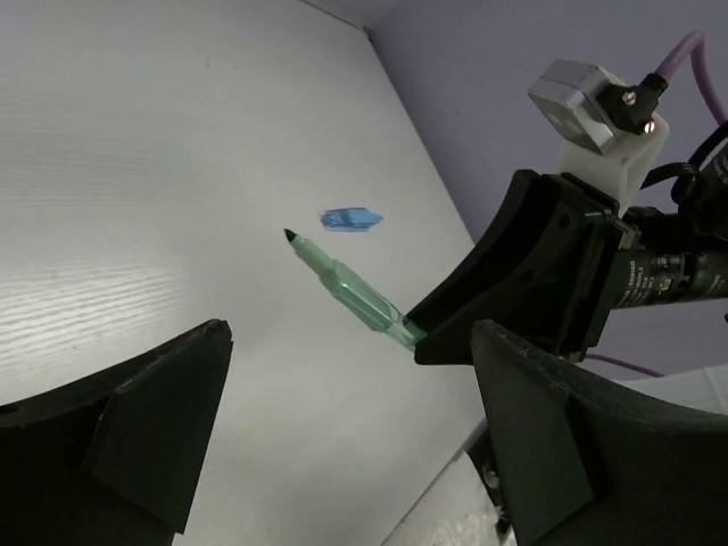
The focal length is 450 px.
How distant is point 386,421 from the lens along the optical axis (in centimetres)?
45.2

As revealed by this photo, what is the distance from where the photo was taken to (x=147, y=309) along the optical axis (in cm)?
31.1

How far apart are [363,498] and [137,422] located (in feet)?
1.13

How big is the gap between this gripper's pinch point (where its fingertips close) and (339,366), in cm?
29.3

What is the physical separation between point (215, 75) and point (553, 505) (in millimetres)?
504

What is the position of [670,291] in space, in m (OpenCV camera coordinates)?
(0.170, 0.007, 0.247)

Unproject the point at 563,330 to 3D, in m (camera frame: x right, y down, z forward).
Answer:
(0.104, 0.027, 0.235)

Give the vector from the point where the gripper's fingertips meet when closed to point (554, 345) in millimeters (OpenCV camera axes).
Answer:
(107, 19, 91)

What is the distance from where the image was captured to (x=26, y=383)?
0.24 m

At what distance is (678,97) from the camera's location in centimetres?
66.8

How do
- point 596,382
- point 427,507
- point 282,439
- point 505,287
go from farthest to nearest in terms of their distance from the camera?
point 427,507
point 282,439
point 505,287
point 596,382

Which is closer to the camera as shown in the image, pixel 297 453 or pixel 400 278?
pixel 297 453

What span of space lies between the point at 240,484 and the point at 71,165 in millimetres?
255

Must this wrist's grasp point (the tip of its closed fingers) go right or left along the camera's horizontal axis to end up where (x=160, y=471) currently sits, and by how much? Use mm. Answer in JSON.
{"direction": "left", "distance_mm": 41}

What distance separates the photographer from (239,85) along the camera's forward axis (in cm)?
49.2

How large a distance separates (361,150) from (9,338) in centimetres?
49.3

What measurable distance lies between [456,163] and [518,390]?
2.716ft

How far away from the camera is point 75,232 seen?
295 millimetres

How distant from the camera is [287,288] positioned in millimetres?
422

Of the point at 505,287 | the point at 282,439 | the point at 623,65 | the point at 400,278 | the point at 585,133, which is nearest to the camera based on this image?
the point at 585,133

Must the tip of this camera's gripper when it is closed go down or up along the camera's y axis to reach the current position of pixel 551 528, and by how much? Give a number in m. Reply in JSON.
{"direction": "down", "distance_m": 0.033}

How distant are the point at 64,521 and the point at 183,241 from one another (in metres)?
0.31

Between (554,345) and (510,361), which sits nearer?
(510,361)

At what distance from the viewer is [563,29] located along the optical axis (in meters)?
0.74

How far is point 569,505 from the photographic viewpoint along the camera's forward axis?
3.06 inches

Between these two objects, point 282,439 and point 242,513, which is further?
point 282,439

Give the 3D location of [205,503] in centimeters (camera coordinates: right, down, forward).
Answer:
(-10.6, 14.6, 28.7)
